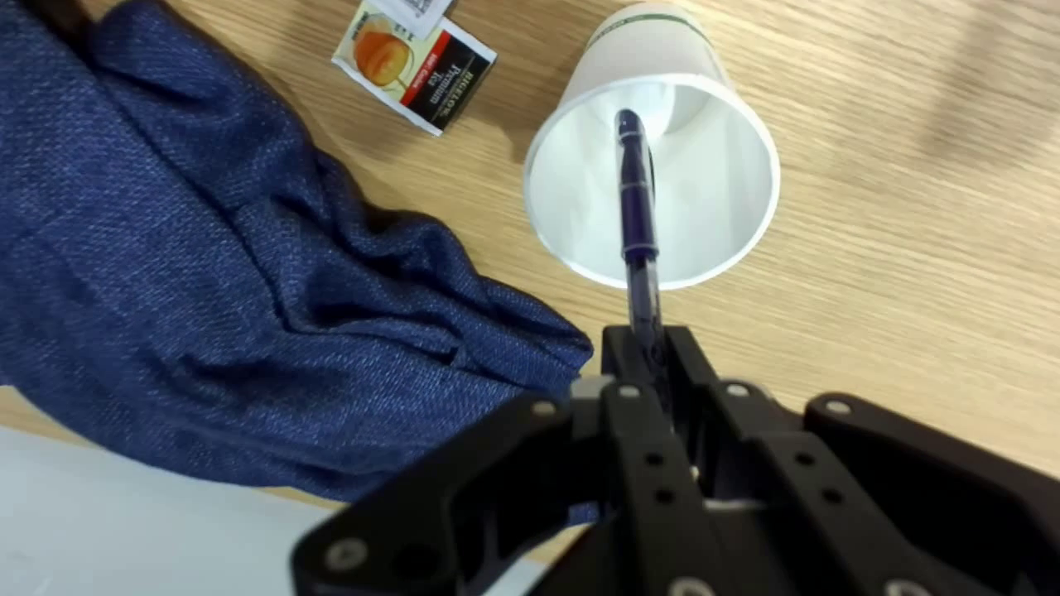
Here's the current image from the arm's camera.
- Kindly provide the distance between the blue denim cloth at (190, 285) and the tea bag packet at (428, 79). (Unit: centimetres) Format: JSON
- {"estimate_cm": 17.2}
